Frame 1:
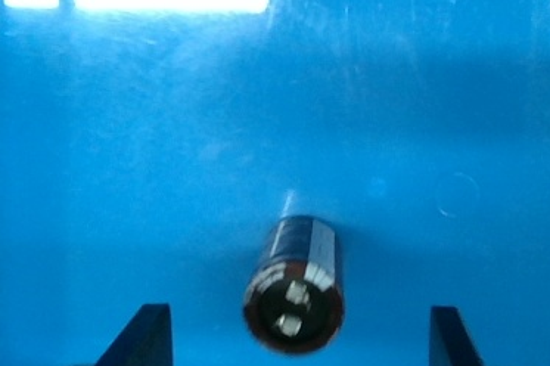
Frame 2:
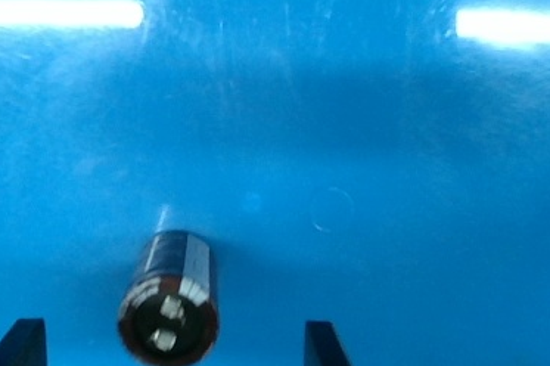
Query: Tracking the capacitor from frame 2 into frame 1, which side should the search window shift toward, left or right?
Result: right
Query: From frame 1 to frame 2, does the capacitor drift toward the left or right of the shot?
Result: left
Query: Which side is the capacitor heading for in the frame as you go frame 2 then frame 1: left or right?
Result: right
